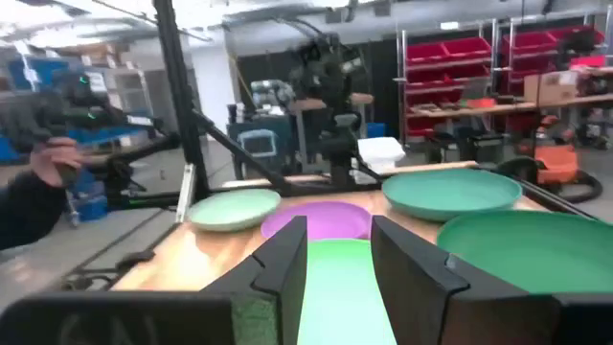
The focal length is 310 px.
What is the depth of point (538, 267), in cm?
37.4
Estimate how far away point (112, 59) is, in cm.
379.1
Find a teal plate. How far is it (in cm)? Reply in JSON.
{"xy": [439, 195], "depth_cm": 66.8}
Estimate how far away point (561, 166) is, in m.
2.675
